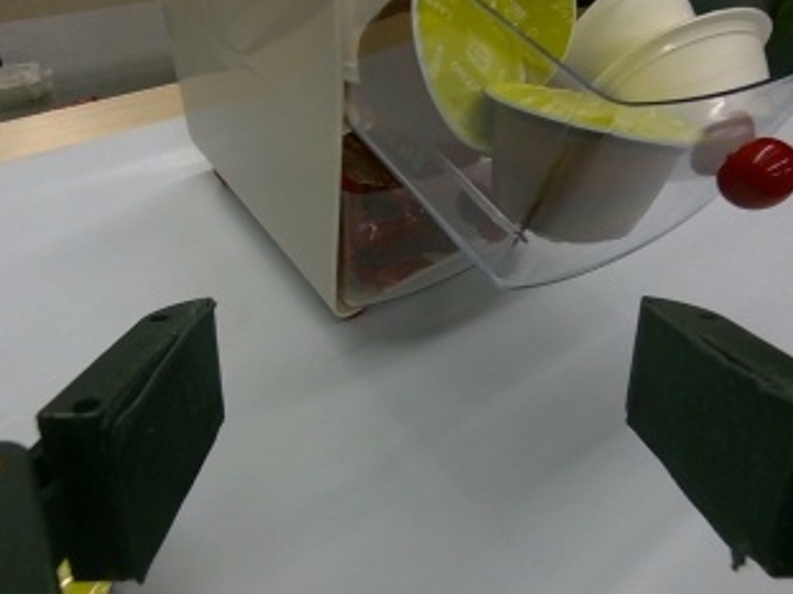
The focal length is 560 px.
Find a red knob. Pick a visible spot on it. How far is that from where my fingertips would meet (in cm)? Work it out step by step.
Where the fingertips would meet: pixel (429, 325), depth ~ 11.4 cm
Red knob: pixel (758, 174), depth ~ 13.0 cm
Forward = object depth - fingertip depth = 13.0 - 11.4 = 1.6 cm
Right of the fingertips ~ 7.9 cm
Down from the fingertips ~ -3.4 cm
Distance = sqrt(forward**2 + right**2 + down**2) = sqrt(1.6**2 + 7.9**2 + (-3.4)**2) = 8.7 cm
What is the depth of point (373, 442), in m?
0.21
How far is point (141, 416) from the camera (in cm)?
7.0
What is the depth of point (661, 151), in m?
0.12
